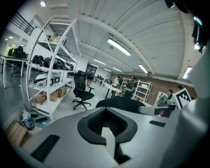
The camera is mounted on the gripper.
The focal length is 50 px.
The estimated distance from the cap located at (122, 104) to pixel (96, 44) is three hundred thirty-eight centimetres.
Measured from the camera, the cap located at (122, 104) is nineteen centimetres away.
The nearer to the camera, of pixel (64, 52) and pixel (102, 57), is pixel (64, 52).
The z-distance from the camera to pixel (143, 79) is three hundred eighty-nine centimetres.
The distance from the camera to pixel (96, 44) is two hundred forty-nine centimetres.
